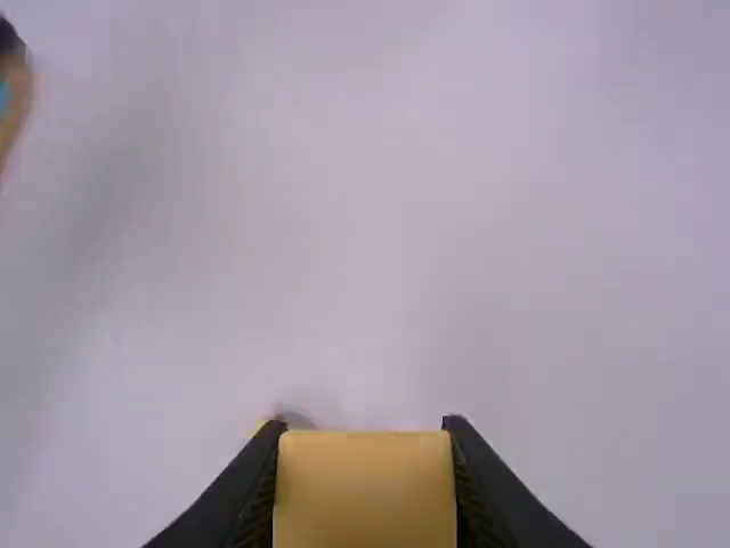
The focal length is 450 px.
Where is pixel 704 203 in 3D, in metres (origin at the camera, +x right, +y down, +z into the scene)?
(0.213, -0.048, 0.278)

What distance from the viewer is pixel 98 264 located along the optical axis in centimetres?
36.2

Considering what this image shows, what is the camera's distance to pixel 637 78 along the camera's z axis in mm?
299

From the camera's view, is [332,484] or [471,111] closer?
[332,484]

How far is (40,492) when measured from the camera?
0.340 meters

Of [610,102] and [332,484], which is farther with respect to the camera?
[610,102]

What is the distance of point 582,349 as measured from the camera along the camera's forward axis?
279 mm

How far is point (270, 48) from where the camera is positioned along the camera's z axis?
1.185 feet

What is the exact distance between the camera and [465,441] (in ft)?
0.259

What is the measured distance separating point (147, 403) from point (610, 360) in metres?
0.324

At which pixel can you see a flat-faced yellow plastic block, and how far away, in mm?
(365, 492), 81 mm

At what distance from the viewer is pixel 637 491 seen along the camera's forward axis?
261mm

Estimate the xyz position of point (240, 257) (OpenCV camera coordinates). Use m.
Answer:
(-0.095, -0.016, 0.337)

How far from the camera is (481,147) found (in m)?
0.313

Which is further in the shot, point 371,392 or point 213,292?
point 213,292

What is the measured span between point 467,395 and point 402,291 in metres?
0.080

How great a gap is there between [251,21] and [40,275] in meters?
0.277

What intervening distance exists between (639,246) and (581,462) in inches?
5.51
